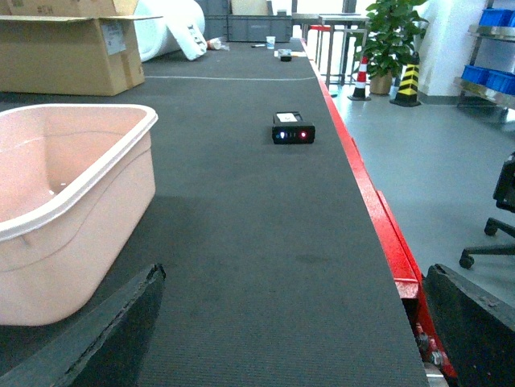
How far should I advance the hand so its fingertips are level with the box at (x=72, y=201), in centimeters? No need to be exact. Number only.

16

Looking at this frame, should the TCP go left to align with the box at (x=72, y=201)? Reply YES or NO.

YES

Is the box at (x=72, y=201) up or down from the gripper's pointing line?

down

